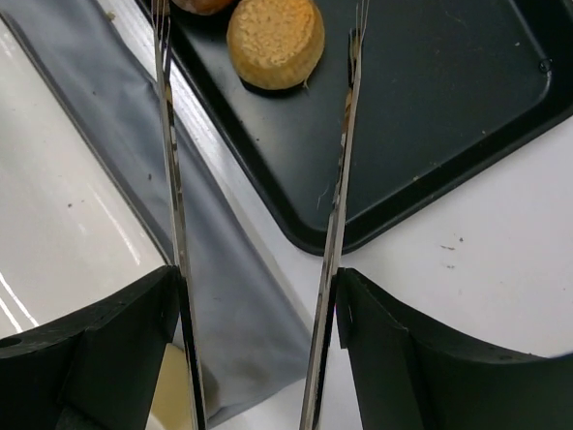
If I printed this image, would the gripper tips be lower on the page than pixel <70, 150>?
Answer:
Yes.
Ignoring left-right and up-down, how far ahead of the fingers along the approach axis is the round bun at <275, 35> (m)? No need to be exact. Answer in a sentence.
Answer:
Only counting the approach direction, the round bun at <275, 35> is forward of the fingertip plane by 0.16 m.
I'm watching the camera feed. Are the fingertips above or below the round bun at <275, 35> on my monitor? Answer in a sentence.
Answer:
In the frame, the fingertips are below the round bun at <275, 35>.
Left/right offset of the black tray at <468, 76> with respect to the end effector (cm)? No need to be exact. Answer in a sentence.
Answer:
I need to move sideways to line up with the black tray at <468, 76>, and the move is 15 cm right.
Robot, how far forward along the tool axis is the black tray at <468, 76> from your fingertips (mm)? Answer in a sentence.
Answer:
The axial distance from the jaws to the black tray at <468, 76> is 178 mm.
